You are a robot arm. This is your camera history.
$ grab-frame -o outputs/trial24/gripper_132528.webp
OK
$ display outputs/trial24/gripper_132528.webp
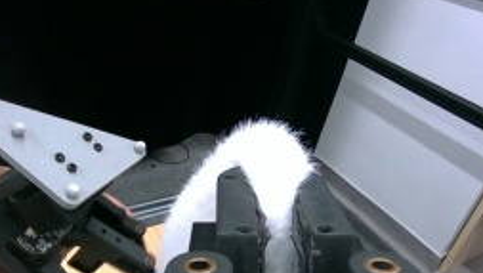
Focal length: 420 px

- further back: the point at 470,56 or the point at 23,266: The point at 470,56.
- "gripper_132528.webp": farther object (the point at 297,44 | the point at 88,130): The point at 297,44.
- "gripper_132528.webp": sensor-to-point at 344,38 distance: 1.39 m.
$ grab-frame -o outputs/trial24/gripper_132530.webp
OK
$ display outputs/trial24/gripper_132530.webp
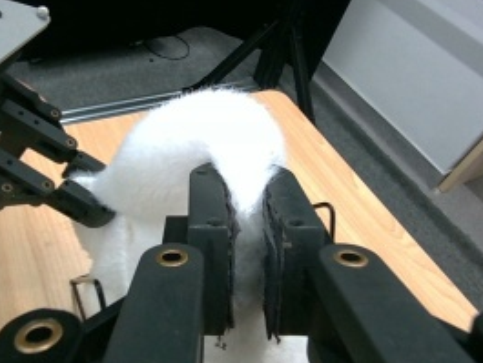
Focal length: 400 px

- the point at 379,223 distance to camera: 0.51 m.
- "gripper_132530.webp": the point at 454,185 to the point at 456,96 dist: 0.34 m.
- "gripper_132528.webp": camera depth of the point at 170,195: 1.70 m.
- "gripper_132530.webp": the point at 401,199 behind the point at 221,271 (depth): 1.38 m.
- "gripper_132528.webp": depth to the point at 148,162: 1.88 m.
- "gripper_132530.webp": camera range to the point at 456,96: 1.35 m.
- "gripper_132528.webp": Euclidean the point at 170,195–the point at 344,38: 0.90 m.
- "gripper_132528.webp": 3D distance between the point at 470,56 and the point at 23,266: 1.40 m.
